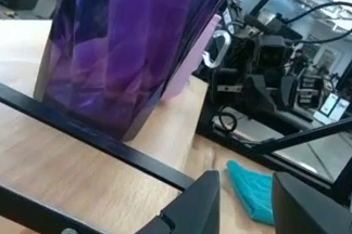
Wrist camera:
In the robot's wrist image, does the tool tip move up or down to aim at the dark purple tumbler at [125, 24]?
Up
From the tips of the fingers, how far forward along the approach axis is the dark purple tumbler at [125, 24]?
About 3.3 in
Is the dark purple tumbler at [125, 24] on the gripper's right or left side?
Left
